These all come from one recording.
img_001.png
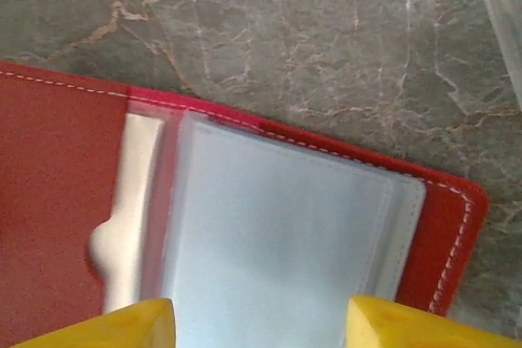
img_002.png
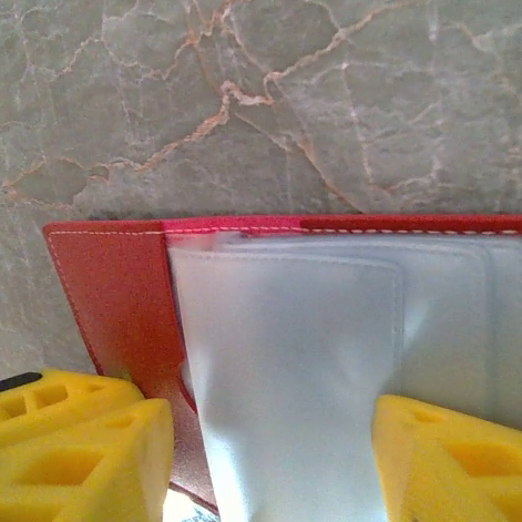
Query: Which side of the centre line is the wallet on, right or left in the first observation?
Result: Left.
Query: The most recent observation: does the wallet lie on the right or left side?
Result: Right.
